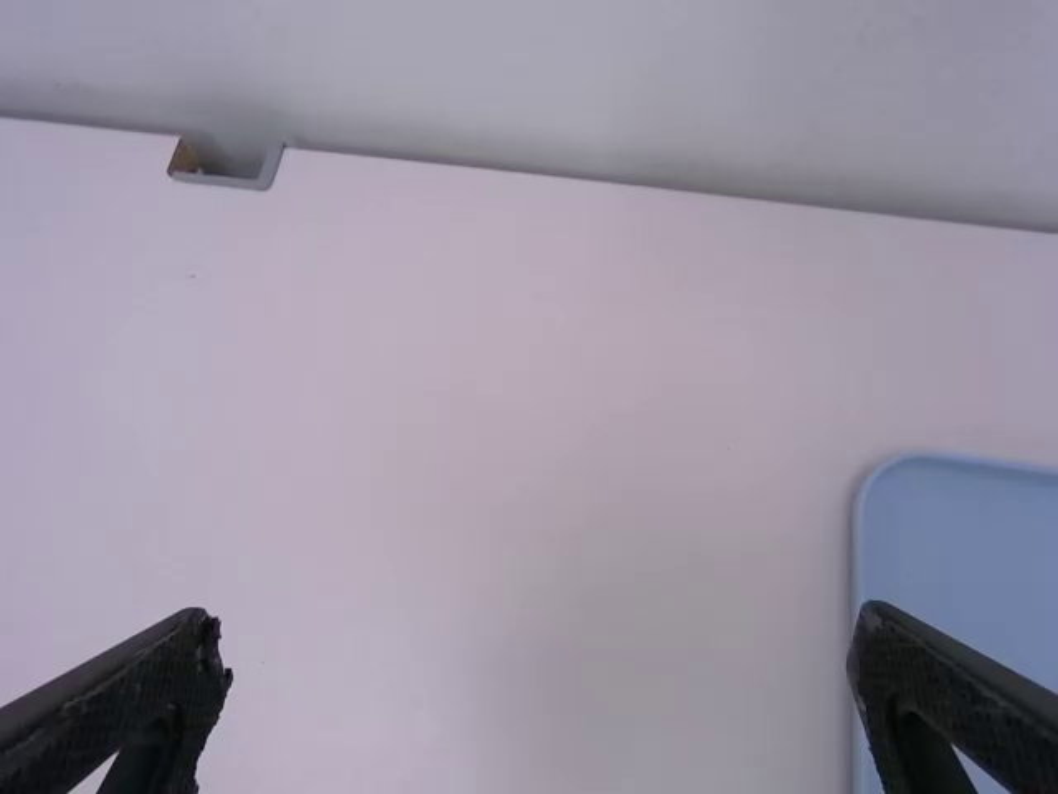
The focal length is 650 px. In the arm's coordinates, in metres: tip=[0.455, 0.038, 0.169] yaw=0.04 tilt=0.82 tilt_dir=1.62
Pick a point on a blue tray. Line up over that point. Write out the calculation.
Blue tray: pixel (953, 533)
Spot straight below the gripper: (545, 651)
Offset right in the image ~ 0.188 m
Offset up in the image ~ 0.048 m
Image right, in the arm's axes = (cos(yaw), sin(yaw)) = (cos(0.04), sin(0.04)) = (0.999, 0.040)
Image up, in the arm's axes = (-sin(yaw), cos(yaw)) = (-0.040, 0.999)
Move = offset right * image right + offset up * image up = 0.188 * (0.999, 0.040) + 0.048 * (-0.040, 0.999) = (0.186, 0.055) m
Target = tip + move = (0.455, 0.038) + (0.186, 0.055) = (0.641, 0.093) m
Distance to move = sqrt(0.186**2 + 0.055**2) = 0.194 m
Lined up to begin with (within 0.02 m)? 0.194 >= 0.02, so no
